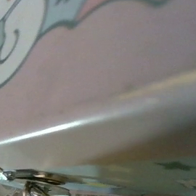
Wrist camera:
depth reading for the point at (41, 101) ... 3.8 centimeters
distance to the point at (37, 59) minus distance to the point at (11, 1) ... -2.1 centimeters
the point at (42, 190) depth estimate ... 8.1 centimeters
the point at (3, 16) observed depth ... 6.3 centimeters
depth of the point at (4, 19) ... 6.3 centimeters
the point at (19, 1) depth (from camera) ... 5.9 centimeters
